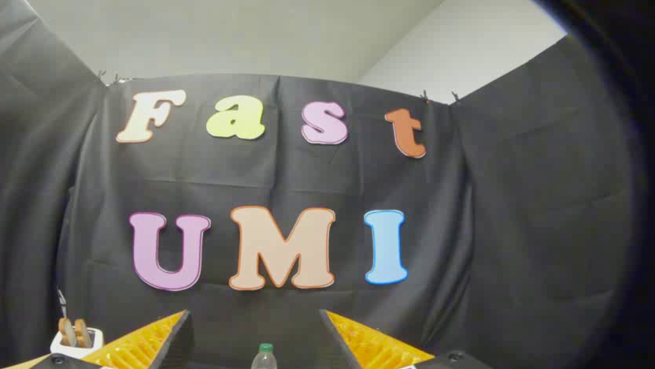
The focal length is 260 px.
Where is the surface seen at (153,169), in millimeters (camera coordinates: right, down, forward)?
(-620, -78, 784)

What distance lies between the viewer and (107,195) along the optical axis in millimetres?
685

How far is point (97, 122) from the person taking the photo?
2.588 feet

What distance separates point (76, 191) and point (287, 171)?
2.755ft

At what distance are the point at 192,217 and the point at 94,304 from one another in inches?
21.01

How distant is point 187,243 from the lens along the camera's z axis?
0.710m

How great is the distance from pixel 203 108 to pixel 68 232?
0.805 metres

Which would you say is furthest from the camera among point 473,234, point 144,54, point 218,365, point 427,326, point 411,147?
point 144,54

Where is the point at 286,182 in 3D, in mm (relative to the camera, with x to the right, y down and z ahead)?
(-142, -9, 889)

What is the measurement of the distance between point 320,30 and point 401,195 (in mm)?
2049

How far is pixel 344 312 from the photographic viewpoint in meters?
0.752

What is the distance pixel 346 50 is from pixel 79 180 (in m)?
2.577

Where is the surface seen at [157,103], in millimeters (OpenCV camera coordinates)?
(-724, -449, 926)

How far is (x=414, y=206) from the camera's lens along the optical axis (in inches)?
37.28

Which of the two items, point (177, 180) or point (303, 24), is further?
point (303, 24)

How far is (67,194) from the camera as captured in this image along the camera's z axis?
625 mm

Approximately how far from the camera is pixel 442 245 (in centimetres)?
88.0

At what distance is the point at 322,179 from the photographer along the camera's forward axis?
92.3cm

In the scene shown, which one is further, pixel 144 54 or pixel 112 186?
pixel 144 54

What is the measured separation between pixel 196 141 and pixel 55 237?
2.387ft

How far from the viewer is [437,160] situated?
105.0 cm

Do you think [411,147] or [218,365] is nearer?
[218,365]

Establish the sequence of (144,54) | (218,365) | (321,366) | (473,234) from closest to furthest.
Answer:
1. (218,365)
2. (321,366)
3. (473,234)
4. (144,54)
